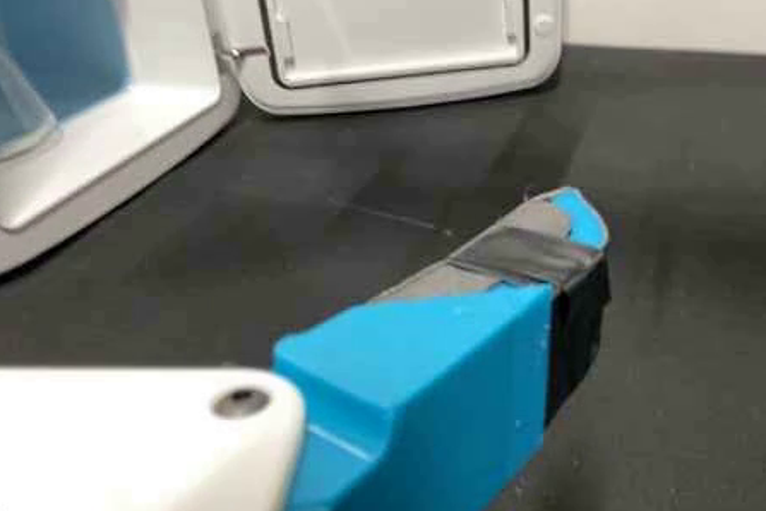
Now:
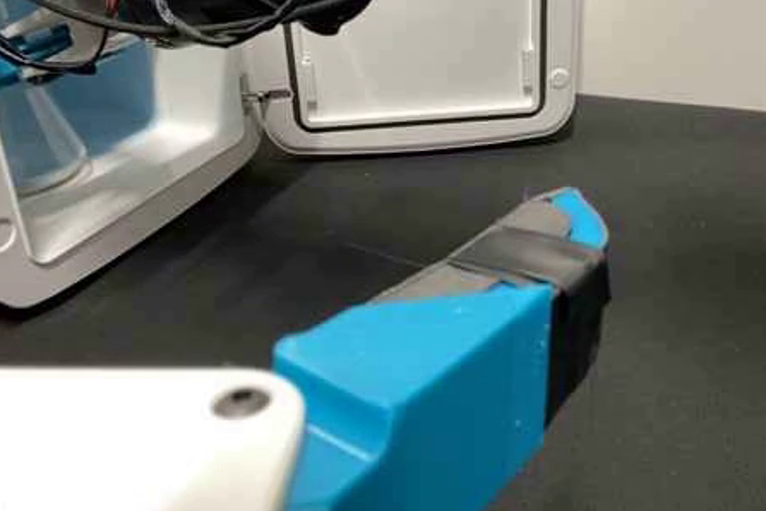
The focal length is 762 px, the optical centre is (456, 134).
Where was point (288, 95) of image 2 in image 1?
[264, 52]
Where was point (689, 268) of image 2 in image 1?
[681, 211]
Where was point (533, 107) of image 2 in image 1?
[518, 56]
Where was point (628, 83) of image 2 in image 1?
[616, 30]
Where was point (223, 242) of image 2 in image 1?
[201, 204]
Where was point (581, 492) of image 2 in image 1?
[571, 439]
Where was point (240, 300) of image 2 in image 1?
[219, 262]
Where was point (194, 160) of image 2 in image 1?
[170, 121]
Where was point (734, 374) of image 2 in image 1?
[727, 315]
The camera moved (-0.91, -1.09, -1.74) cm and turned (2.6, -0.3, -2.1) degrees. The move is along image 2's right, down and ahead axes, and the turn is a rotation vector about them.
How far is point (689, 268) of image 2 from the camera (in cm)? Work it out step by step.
Match in image 1: (681, 211)
Lens distortion: small
With the camera's turn undone = (681, 211) rotated by (-2.6, 0.3, 2.1) degrees = (683, 255)
Shift in y = 255 - 268 = -13 px
Pixels from centre = 255 - 134 = 121 px
Depth = (focal length * move down - pixels from centre * move ahead) / shift = (762 * (-1.09) - 121 * (-1.74)) / (-13) = (-830.58 - (-210.54)) / (-13) = -620.04 / (-13) = 47.7 cm
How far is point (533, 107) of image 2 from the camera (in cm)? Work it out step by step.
Match in image 1: (518, 56)
Lens distortion: small
With the camera's turn undone = (518, 56) rotated by (-2.6, 0.3, 2.1) degrees = (524, 93)
Shift in y = 93 - 107 = -14 px
Pixels from centre = 93 - 134 = -41 px
Depth = (focal length * move down - pixels from centre * move ahead) / shift = (762 * (-1.09) - (-41) * (-1.74)) / (-14) = (-830.58 - 71.34) / (-14) = -901.92 / (-14) = 64.4 cm
